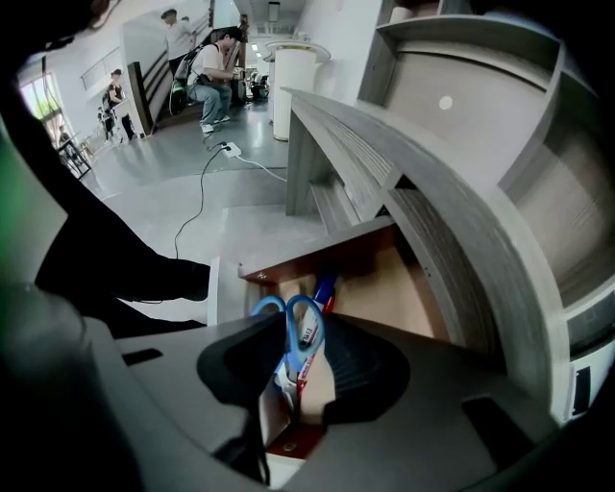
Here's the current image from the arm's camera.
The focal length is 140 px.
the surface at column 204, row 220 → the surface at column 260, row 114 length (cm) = 191
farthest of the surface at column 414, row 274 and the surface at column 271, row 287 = surface at column 271, row 287
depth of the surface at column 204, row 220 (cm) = 89
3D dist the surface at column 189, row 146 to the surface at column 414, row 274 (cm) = 167
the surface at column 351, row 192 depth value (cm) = 15
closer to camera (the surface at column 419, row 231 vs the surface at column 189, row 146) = surface at column 419, row 231
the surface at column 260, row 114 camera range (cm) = 168
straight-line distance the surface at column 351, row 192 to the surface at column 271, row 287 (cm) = 15
